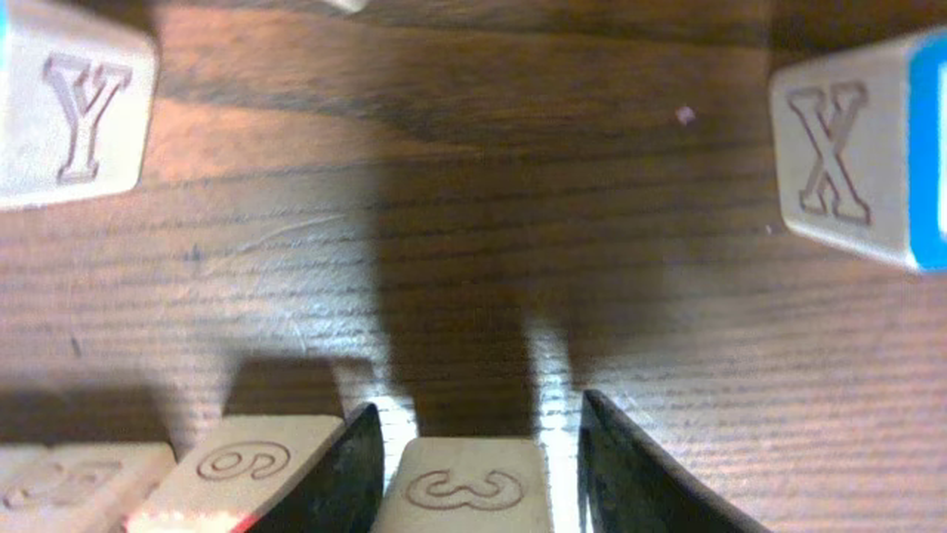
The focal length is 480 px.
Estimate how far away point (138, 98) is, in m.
0.089
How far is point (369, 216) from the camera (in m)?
0.097
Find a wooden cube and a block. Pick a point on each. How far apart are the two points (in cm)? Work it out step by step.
Wooden cube: at (855, 101), depth ≈ 6.7 cm
Block: at (468, 486), depth ≈ 8.5 cm
Difference across the image ≈ 8.3 cm
Depth difference = 8.5 − 6.7 = 1.8 cm
Distance = √(difference across the image² + depth difference²) = √(8.3² + 1.8²) = 8.5 cm
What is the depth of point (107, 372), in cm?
10.9
